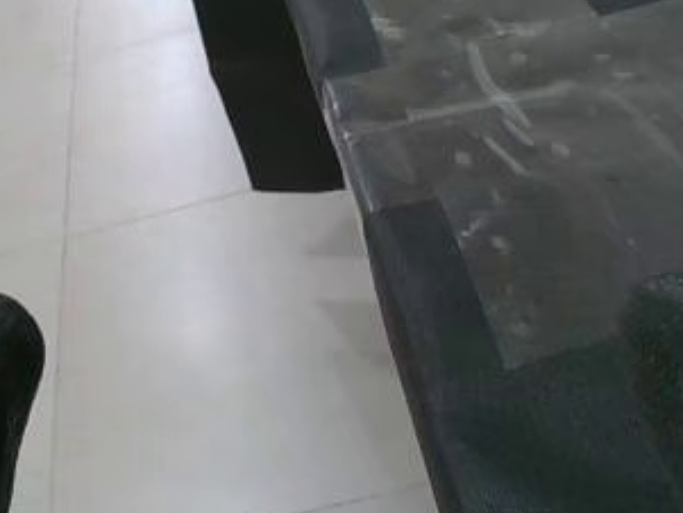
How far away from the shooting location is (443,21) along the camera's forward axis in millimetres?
248

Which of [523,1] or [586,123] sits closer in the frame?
[586,123]

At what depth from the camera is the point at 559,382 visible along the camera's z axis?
0.167 meters

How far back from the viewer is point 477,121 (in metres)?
0.219

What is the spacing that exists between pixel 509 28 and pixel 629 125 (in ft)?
0.157

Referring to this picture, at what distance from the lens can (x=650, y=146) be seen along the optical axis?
204 mm

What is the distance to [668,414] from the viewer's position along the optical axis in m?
0.094

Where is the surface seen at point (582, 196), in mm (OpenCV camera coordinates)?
(50, -13, 197)

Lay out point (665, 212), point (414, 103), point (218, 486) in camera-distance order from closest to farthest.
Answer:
point (665, 212) < point (414, 103) < point (218, 486)

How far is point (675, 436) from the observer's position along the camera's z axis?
0.093 meters

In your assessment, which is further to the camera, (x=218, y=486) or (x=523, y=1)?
(x=218, y=486)

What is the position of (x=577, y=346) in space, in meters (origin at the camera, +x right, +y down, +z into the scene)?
(0.042, 0.016, 0.172)

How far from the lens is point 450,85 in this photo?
0.753ft

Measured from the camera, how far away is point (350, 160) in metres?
0.219

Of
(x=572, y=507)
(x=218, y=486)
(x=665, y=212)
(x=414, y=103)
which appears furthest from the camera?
(x=218, y=486)

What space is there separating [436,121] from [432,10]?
0.047 metres

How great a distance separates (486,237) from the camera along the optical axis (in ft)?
0.635

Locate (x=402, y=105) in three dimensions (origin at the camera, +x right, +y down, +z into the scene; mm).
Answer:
(15, -37, 227)

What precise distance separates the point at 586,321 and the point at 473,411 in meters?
0.029

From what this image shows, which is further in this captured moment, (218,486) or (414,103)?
(218,486)

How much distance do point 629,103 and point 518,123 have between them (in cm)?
2.5

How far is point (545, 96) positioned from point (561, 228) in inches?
1.68
